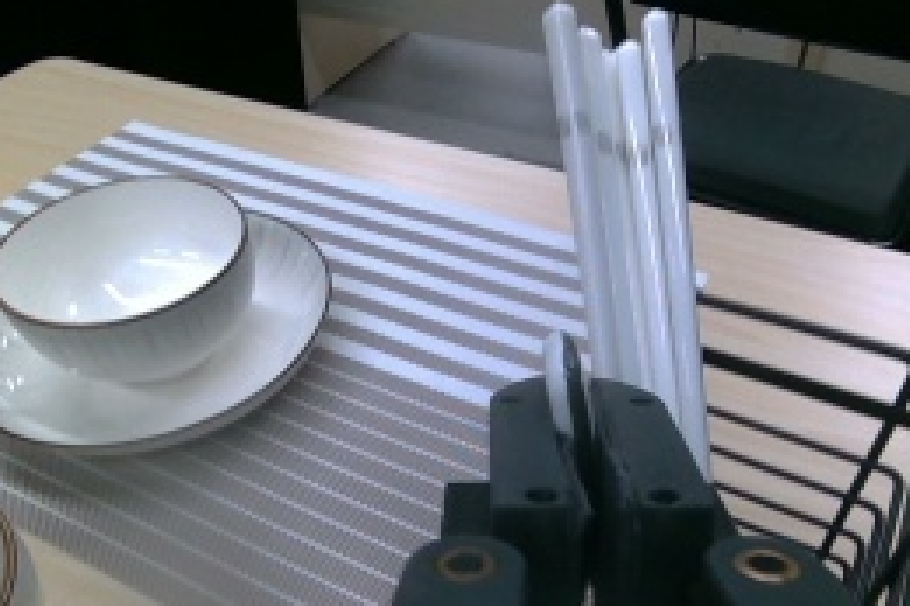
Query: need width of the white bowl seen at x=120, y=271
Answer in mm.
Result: approx. 108 millimetres
